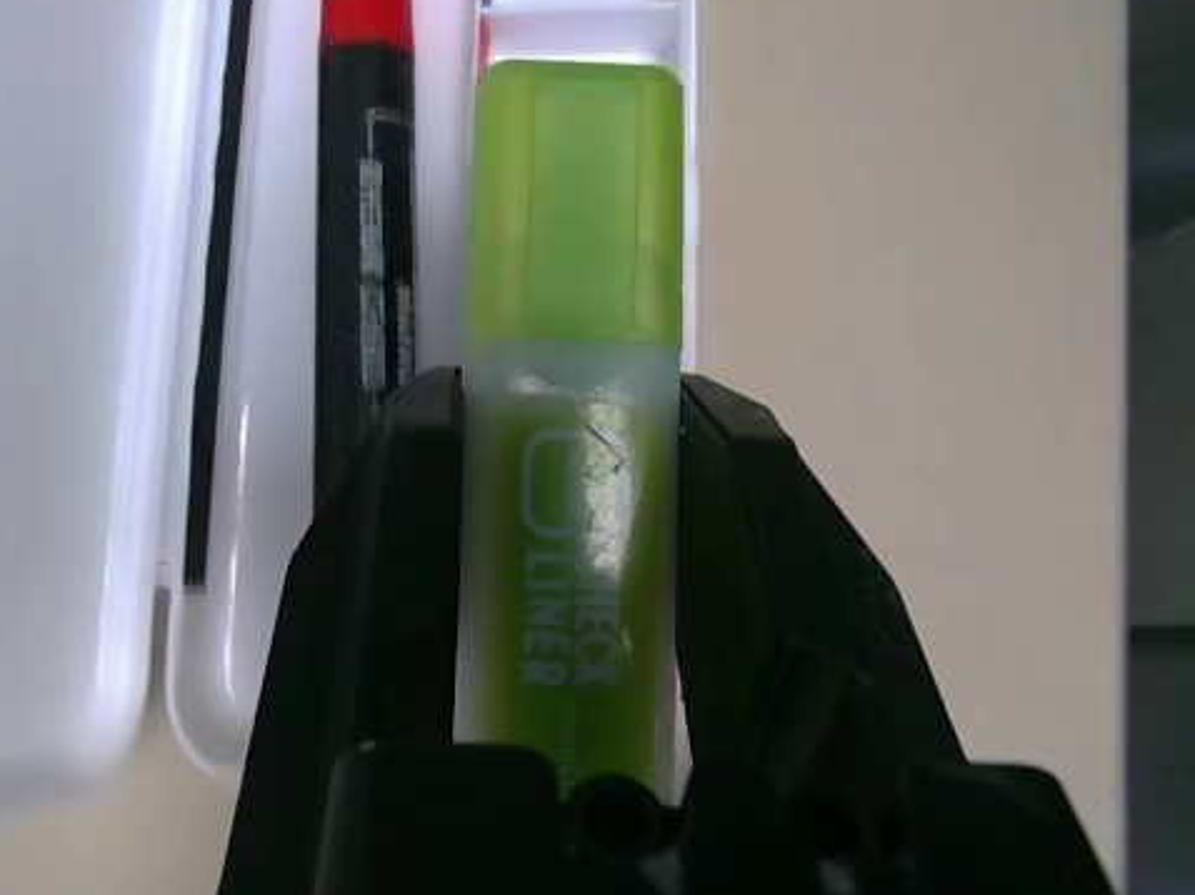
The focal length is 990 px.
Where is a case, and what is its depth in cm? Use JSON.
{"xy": [8, 1], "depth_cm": 15.0}
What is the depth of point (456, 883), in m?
0.06
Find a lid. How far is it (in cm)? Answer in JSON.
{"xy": [581, 141], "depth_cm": 10.6}
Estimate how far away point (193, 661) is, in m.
0.17
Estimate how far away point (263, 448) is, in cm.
17.7
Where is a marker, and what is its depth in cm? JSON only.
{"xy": [363, 63], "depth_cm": 17.6}
